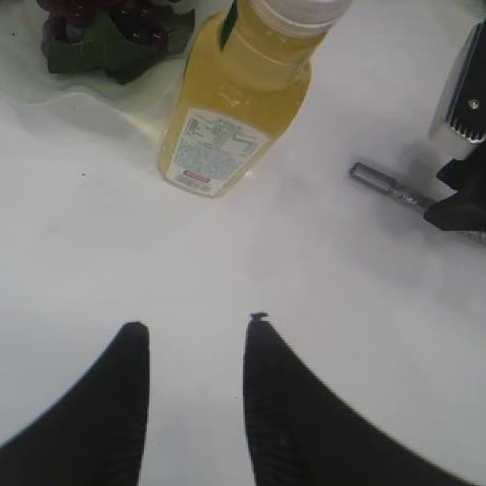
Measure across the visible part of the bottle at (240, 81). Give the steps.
Actual size: about 5.7 cm
Endpoints: (189, 57), (298, 109)
Apparent size = sqrt((298 - 189)^2 + (109 - 57)^2) = 121 px
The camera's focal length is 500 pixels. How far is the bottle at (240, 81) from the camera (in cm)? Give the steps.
Distance from the camera = focal length * actual size / apparent size = 500 * 5.7 / 121 = 23.6 cm
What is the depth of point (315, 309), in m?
0.360
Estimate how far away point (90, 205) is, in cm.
34.3
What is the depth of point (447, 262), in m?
0.387
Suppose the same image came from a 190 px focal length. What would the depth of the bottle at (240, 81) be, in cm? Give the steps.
Distance from the camera = focal length * actual size / apparent size = 190 * 5.7 / 121 = 9.0 cm
